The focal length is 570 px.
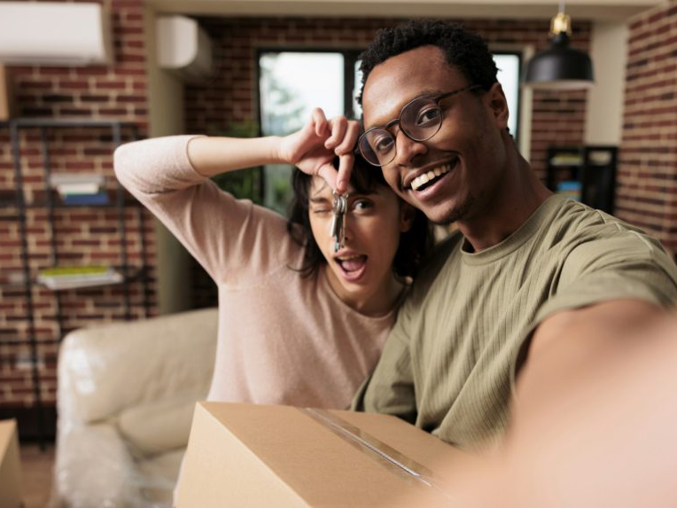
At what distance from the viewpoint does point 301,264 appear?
4.32ft

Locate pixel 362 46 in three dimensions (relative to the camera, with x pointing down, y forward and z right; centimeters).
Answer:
(-165, 455, 19)

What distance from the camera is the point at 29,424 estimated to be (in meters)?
3.46

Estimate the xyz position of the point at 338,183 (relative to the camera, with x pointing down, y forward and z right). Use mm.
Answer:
(-131, 1056, 1)

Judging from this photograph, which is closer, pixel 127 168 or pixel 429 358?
pixel 429 358

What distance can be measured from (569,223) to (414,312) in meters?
0.42

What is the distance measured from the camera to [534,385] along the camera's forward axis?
0.43m

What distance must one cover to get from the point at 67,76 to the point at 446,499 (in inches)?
135

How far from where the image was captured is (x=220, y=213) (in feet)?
4.23

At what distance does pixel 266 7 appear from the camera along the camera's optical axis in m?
3.56

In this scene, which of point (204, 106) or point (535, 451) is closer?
point (535, 451)

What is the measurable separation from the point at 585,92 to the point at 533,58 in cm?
206

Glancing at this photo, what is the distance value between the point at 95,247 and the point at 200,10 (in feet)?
5.34

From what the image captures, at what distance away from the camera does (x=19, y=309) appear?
133 inches

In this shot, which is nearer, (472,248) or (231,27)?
(472,248)

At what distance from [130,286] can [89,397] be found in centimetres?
132

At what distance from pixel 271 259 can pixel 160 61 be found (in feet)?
9.22

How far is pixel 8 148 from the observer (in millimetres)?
3234

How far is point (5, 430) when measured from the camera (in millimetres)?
1750

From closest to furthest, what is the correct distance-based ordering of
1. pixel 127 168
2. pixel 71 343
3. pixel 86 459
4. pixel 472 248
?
pixel 472 248, pixel 127 168, pixel 86 459, pixel 71 343

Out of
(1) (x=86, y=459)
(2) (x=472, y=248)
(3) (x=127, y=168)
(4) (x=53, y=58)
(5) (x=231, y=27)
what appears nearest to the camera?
(2) (x=472, y=248)

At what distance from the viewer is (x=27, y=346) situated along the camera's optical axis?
134 inches

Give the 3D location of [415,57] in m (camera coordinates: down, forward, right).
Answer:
(-0.30, 0.88, 0.12)
